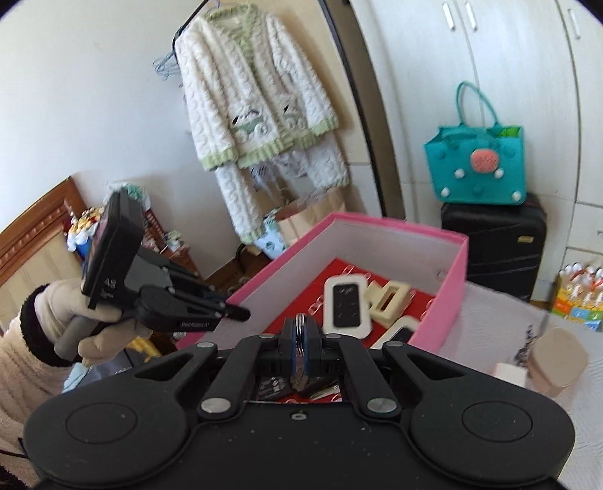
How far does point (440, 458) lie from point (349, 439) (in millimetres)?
19

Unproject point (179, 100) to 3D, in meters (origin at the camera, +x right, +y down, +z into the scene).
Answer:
(-0.635, -0.865, 1.236)

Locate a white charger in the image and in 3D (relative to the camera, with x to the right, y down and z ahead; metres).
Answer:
(509, 373), at (0.223, 0.119, 0.215)

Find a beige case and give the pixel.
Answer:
[558,358]

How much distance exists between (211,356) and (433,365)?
70 millimetres

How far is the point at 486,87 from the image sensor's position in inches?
23.29

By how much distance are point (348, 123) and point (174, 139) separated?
2.975 ft

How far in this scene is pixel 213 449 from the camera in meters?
0.043

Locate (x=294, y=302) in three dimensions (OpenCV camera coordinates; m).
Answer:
(-0.005, 0.059, 0.398)

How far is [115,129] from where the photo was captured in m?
1.070

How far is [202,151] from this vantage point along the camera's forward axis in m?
0.878

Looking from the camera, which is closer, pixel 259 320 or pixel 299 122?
pixel 259 320

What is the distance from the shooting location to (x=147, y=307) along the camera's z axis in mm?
200

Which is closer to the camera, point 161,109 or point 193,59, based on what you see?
point 193,59

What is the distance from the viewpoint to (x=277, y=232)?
1367 millimetres

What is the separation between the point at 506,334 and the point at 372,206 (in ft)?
3.726

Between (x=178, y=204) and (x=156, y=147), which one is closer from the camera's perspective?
(x=156, y=147)

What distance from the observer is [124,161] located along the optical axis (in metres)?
1.165

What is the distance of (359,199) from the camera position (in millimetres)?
1369
